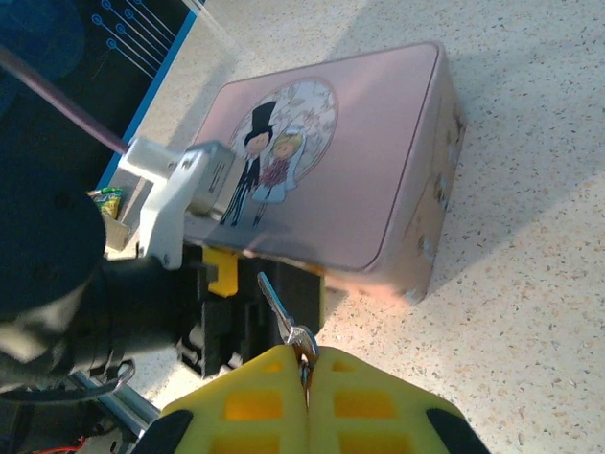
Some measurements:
Input: distance from the spot at column 242, row 309 to the spot at column 394, row 79? [centimeters] No need to be exact. Answer in a sentence.
Output: The distance of the spot at column 242, row 309 from the spot at column 394, row 79 is about 19 centimeters.
Input: Hey, which is nearer the camera, the spot at column 127, row 21 or the spot at column 242, row 309? Answer in a sentence.
Output: Looking at the spot at column 127, row 21 and the spot at column 242, row 309, what sits nearer the lens is the spot at column 242, row 309.
Input: What distance separates the spot at column 213, row 166 from the camera? [centimeters] No need to be exact. Answer in a sentence.
Output: The z-distance from the camera to the spot at column 213, row 166 is 22 centimeters.
